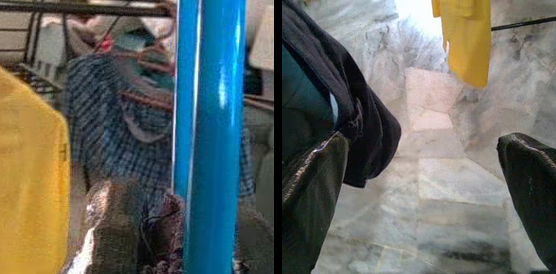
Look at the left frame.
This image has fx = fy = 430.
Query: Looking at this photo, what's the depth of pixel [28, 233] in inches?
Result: 26.1 inches or so.
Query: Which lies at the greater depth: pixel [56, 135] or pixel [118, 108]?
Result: Pixel [118, 108] lies farther out.
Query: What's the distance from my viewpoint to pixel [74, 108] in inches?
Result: Its depth is about 36.2 inches.
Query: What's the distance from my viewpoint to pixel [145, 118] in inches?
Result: The depth is 36.0 inches.
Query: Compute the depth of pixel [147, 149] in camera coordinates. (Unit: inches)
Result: Somewhere near 35.7 inches.
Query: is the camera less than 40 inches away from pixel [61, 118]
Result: Yes.
